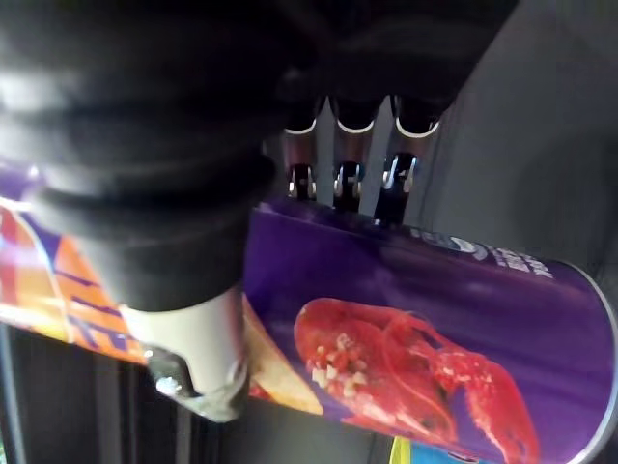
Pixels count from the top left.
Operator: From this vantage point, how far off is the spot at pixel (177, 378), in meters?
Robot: about 0.072m
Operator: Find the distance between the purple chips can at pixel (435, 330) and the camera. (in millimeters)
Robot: about 92mm
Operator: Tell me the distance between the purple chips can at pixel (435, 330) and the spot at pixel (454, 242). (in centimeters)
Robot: about 3.4cm
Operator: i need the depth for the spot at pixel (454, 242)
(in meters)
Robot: about 0.107m
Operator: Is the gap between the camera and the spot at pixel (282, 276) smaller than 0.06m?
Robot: no
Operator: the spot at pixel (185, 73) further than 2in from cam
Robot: no
